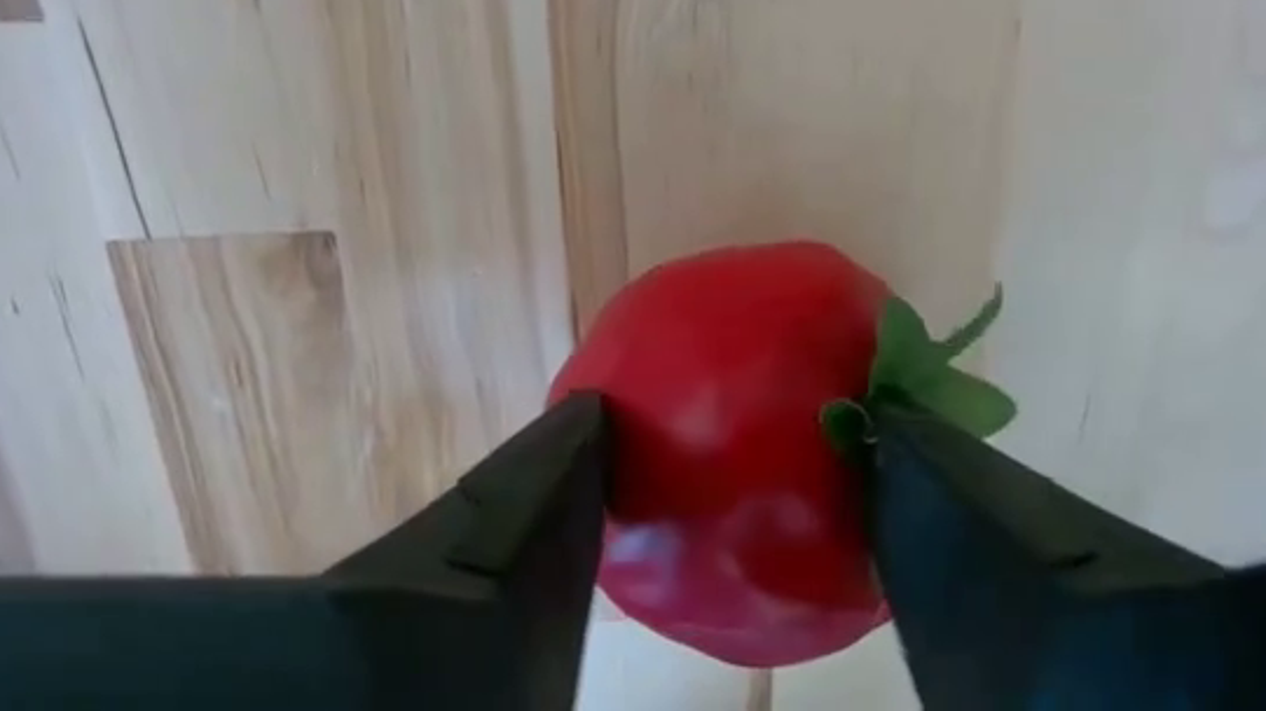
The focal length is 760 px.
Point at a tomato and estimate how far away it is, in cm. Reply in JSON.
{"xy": [726, 347], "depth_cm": 9.9}
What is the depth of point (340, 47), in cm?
13.5
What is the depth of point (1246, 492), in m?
0.178
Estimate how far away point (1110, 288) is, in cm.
15.9
